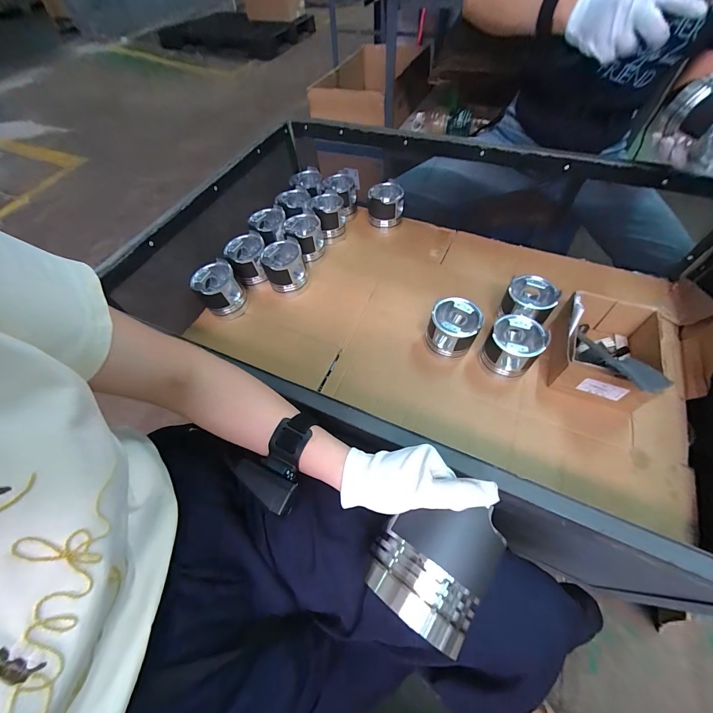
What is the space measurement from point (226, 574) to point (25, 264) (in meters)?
0.314

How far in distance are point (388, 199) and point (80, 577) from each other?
91.8 centimetres

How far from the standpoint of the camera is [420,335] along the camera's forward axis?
71.5cm

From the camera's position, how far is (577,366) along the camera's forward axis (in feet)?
1.833

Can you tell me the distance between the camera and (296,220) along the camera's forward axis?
81.8 centimetres

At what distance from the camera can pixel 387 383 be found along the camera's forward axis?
0.673 m

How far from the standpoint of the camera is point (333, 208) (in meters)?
0.845

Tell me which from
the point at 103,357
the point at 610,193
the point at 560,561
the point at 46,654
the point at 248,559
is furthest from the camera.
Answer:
the point at 610,193

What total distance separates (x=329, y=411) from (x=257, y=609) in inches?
8.67

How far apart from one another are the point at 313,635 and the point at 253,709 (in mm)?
74

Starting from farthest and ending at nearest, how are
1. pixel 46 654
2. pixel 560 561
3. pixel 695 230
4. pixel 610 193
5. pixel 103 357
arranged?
pixel 610 193 → pixel 695 230 → pixel 560 561 → pixel 103 357 → pixel 46 654

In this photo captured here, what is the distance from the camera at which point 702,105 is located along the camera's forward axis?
50.1cm

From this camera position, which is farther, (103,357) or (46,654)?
(103,357)

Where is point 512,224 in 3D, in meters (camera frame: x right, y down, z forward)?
(0.451, -0.382, 0.910)

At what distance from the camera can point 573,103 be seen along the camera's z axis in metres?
0.768

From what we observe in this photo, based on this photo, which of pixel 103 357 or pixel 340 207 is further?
pixel 340 207

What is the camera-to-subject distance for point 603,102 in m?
0.743

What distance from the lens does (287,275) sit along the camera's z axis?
2.400 ft

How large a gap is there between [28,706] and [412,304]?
74.8cm

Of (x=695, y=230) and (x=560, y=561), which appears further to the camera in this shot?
(x=695, y=230)

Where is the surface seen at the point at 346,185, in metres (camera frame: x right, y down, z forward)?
(-0.028, -0.487, 0.895)

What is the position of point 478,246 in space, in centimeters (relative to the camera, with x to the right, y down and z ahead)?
(34.3, -31.1, 88.9)

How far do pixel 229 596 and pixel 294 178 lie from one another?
3.310ft
